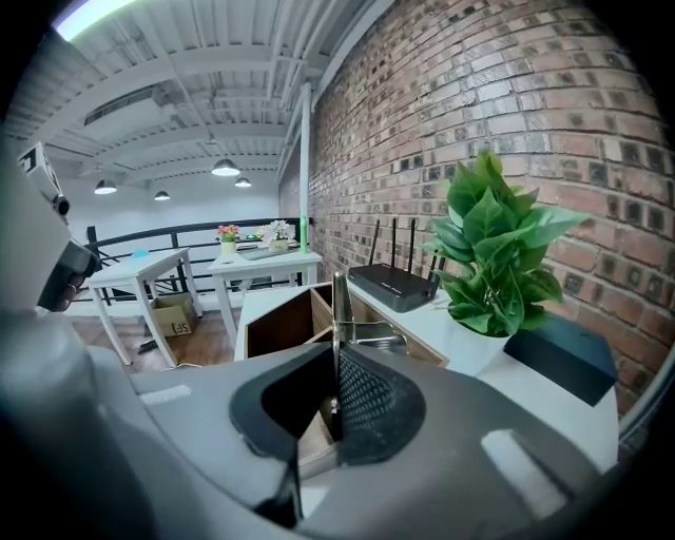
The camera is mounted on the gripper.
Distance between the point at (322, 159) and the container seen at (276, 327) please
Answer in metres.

They're about 1.55 meters apart.

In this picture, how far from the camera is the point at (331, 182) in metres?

1.20 meters or so.

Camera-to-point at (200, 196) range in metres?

3.35 meters or so.

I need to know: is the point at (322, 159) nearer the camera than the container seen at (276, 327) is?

No.

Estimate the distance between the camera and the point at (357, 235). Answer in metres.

0.95 meters, roughly.

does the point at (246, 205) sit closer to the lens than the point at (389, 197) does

No.

